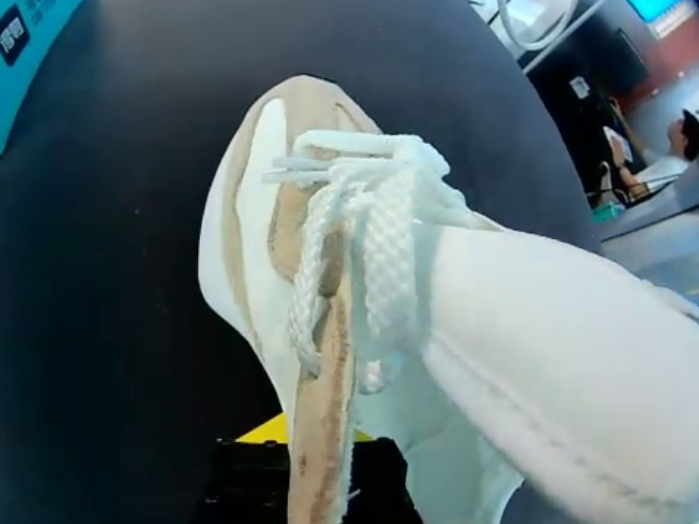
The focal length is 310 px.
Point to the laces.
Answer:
[369, 225]

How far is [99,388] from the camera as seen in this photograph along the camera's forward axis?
4.90 inches

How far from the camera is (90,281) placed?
138 millimetres

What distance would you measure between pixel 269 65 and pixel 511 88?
0.319 metres

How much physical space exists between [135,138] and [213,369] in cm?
16.7

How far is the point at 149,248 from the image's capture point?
0.510ft

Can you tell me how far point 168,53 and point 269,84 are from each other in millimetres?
105

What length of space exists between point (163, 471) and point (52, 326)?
11.4 cm

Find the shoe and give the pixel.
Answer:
(545,357)

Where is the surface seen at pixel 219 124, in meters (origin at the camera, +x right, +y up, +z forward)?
(-0.087, 0.100, 0.190)

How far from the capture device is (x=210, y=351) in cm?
15.4

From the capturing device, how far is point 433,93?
26.8 cm

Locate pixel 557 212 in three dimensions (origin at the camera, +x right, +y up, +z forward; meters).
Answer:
(0.235, 0.061, 0.290)

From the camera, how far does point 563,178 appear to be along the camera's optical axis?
1.039ft

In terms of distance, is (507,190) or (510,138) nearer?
(507,190)

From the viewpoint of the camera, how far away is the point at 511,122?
0.998 feet

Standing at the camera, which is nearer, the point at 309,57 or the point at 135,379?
the point at 135,379

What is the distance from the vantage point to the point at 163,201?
6.49 inches

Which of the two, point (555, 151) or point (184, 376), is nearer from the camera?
point (184, 376)
